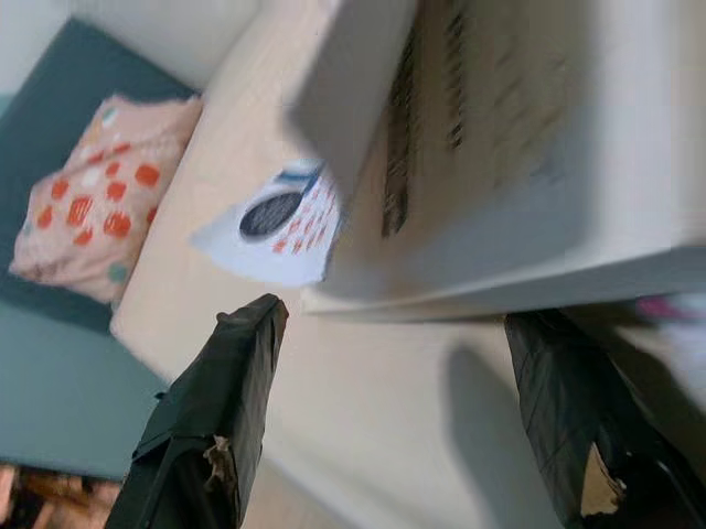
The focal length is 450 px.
Prompt: Given the surface at <541, 368> and the surface at <122, 272>, return the one closer to the camera.
Response: The surface at <541, 368>.

Prompt: Identify the one closer to the camera: the surface at <146, 209> or the surface at <235, 396>.
Response: The surface at <235, 396>.

Prompt: Is it more than 1.7 in from the camera to the surface at <541, 397>? Yes or no?
Response: Yes.

Prompt: Of the surface at <210, 364> and the surface at <441, 461>, which has the smaller depth?
Response: The surface at <210, 364>.

Prompt: What is the direct line distance between the surface at <541, 368> and the surface at <541, 397>?
Response: 0.2 in.

